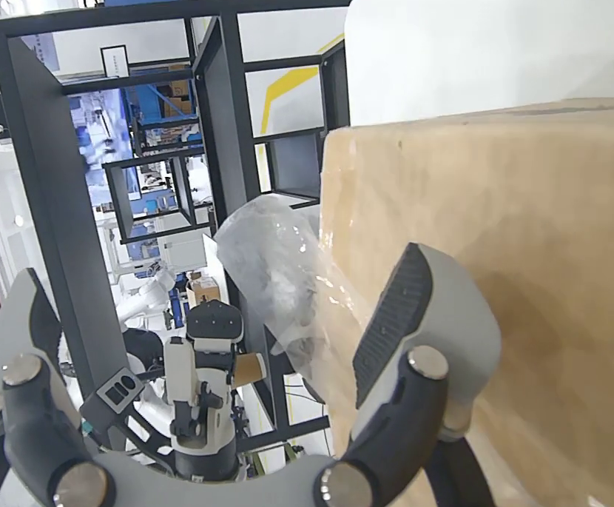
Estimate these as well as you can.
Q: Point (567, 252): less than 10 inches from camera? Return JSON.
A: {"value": true}
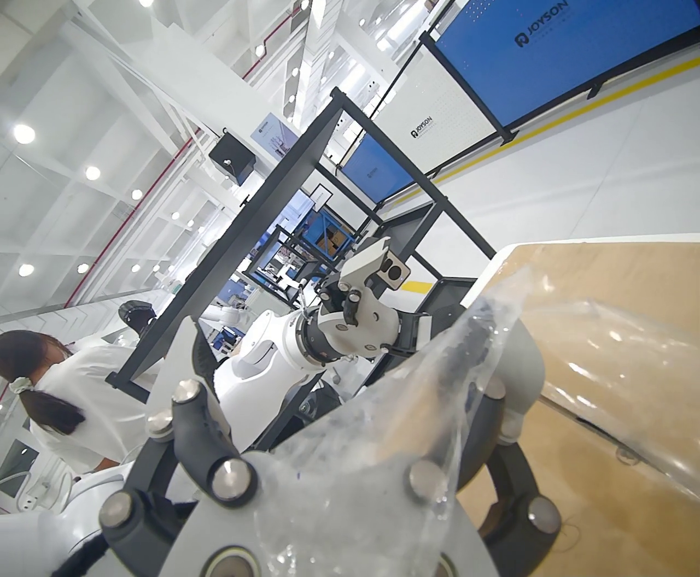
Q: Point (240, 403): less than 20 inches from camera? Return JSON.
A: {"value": true}
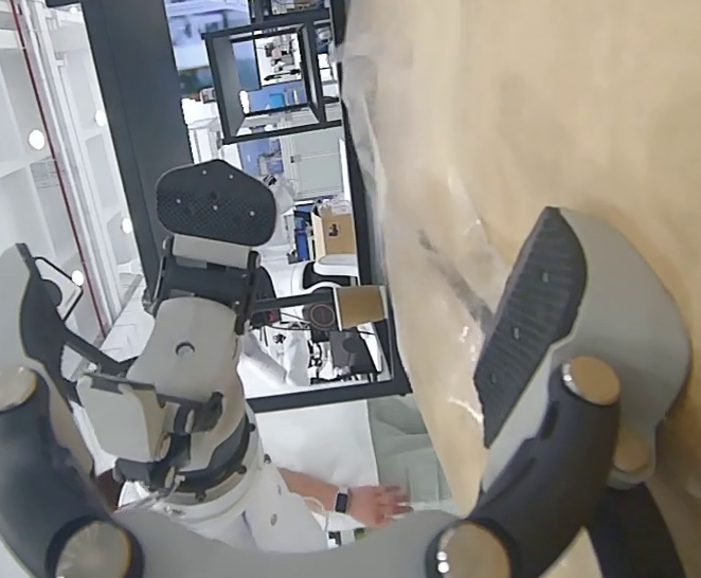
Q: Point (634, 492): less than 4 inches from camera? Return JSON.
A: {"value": true}
